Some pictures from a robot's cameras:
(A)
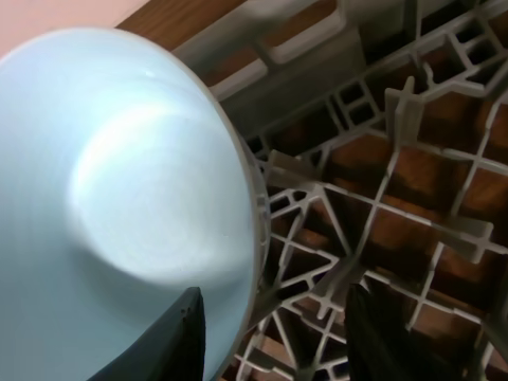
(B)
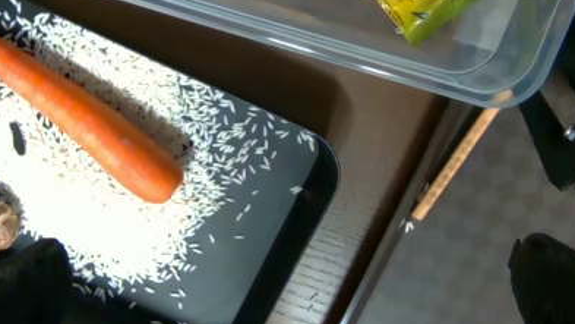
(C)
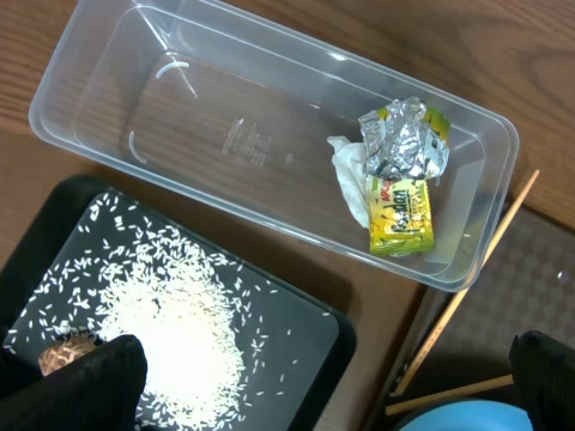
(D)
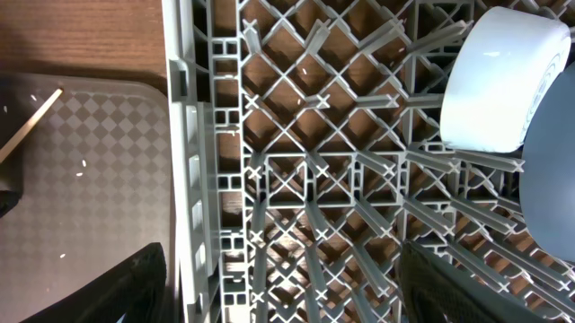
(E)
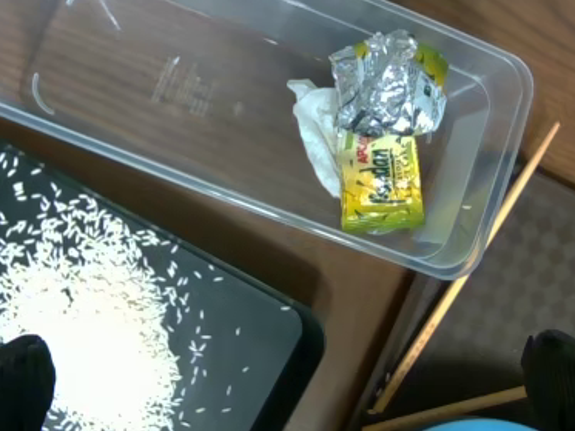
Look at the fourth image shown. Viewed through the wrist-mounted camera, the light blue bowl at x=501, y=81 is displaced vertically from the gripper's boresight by 3.8 centimeters up.
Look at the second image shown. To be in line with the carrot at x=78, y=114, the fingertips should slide 11.9 centimeters left.
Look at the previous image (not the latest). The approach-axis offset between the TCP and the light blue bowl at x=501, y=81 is 13.4 centimeters.
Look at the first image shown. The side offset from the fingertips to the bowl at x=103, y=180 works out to 7.5 centimeters left.
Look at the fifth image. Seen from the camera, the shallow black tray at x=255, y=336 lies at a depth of 34.6 centimeters.
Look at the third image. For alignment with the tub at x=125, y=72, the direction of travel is left.
